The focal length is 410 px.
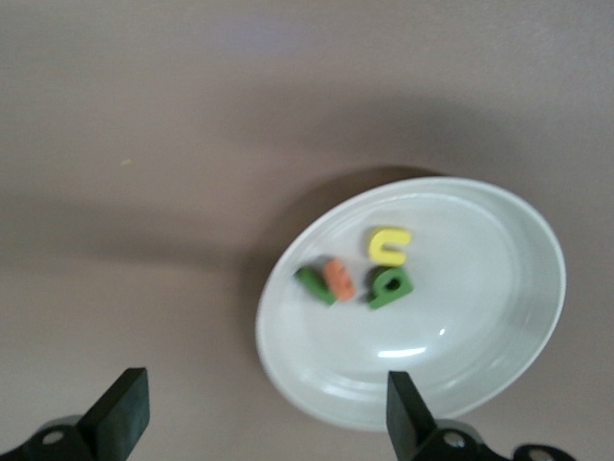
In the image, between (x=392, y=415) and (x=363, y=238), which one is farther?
(x=363, y=238)

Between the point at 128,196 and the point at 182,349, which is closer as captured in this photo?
the point at 128,196

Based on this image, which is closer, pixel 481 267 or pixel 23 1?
pixel 23 1

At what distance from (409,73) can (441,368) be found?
21.2 centimetres

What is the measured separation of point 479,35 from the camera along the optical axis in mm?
213

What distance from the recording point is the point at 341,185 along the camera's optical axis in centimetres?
24.3

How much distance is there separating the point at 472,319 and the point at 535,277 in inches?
2.03

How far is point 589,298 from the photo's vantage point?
0.30 m

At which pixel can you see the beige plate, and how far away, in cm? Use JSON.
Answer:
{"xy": [484, 325], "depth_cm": 29.1}

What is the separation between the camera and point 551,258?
0.827ft

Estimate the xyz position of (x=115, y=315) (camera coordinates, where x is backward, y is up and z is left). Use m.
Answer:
(-0.268, -0.057, 0.128)

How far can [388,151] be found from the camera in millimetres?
236

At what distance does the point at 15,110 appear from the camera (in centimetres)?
20.6

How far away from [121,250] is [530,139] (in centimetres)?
25.6

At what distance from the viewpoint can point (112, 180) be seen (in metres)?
0.23

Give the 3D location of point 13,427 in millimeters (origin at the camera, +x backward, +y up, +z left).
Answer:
(-304, -152, 227)

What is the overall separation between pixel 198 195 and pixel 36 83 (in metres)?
0.10

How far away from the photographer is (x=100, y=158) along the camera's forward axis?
8.72 inches
